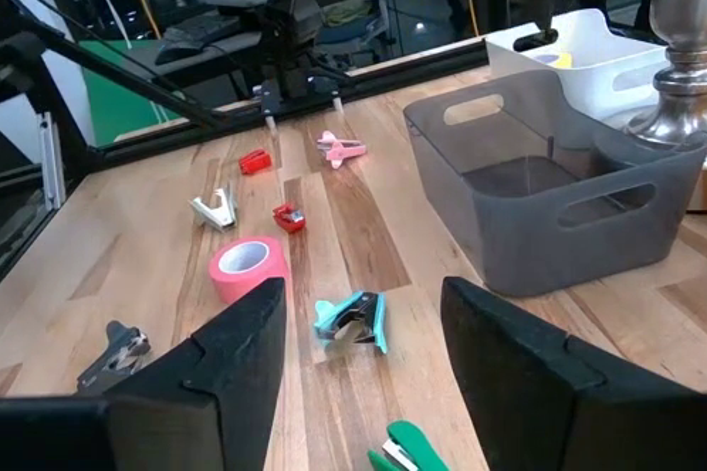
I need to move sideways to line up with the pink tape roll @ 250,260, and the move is 7.5 cm left.
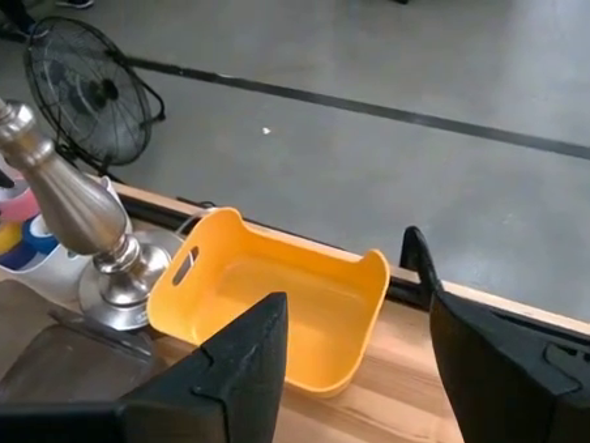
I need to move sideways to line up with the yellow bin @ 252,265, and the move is 9.5 cm left.
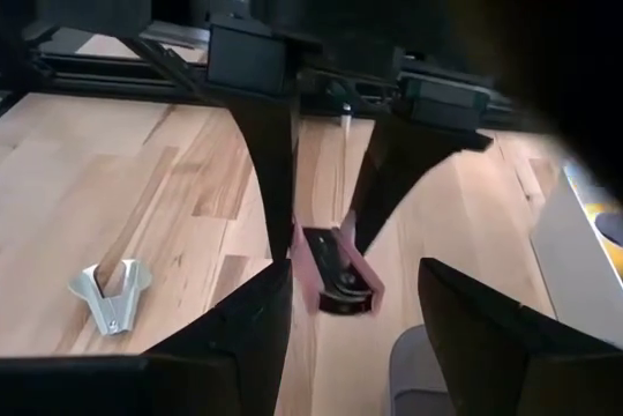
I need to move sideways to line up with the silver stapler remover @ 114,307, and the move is 16.7 cm left.
